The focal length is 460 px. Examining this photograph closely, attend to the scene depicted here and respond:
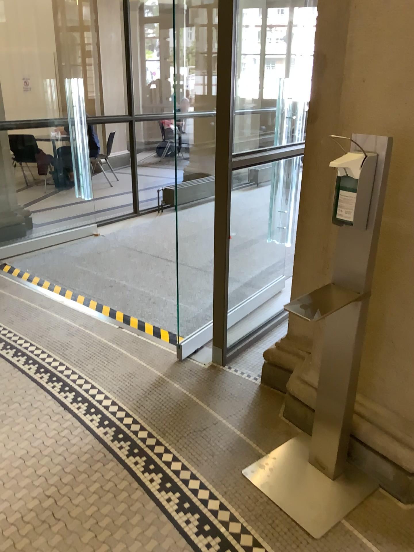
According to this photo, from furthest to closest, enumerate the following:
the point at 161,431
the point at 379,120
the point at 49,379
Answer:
the point at 49,379 > the point at 161,431 > the point at 379,120

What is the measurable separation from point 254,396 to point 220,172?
1163 millimetres

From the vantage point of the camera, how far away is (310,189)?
206cm

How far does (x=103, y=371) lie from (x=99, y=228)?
2592mm

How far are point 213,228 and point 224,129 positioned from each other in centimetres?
50

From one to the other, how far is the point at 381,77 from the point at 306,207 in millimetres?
681

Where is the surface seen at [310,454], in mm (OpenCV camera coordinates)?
(441, 776, 1973)

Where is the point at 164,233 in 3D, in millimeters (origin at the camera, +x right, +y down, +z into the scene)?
(-465, -439, 4859)

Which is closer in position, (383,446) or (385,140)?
(385,140)

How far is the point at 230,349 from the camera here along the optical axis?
2789 mm

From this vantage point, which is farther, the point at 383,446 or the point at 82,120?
the point at 82,120

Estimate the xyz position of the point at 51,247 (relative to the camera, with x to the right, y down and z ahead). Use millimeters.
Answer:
(-1515, -256, 4457)

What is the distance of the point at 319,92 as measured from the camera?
1.93 metres

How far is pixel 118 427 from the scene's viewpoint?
85.0 inches

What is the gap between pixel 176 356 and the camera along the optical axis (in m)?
2.72

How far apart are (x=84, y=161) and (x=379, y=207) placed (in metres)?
3.69

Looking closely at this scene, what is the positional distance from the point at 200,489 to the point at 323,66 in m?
1.79

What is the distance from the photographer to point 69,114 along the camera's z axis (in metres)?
4.45

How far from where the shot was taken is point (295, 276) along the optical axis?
2.31 m

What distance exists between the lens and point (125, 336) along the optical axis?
2953 millimetres

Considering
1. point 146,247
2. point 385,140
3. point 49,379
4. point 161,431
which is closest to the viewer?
point 385,140

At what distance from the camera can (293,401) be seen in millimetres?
2279
